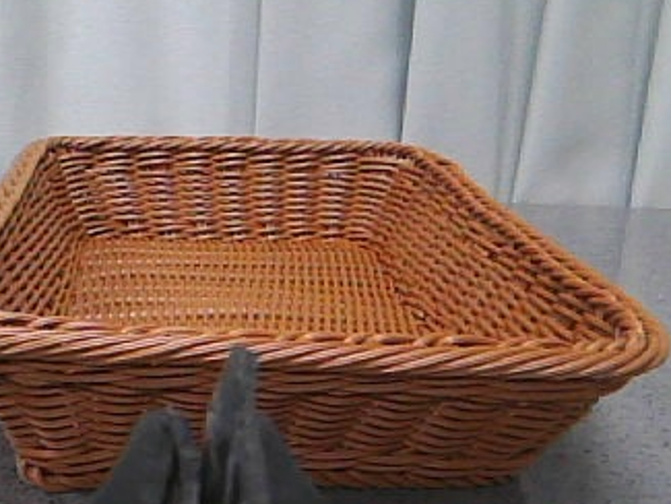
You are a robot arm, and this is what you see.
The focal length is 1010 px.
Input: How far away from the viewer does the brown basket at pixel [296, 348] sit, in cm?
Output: ~30.0cm.
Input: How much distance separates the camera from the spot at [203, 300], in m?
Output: ~0.507m.
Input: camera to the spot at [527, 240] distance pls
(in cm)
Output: ~44.4cm.
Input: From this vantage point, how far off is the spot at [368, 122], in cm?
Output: ~79.7cm.
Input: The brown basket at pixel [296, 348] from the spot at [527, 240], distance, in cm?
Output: ~17.4cm.
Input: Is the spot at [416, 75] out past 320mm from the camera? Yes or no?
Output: Yes.
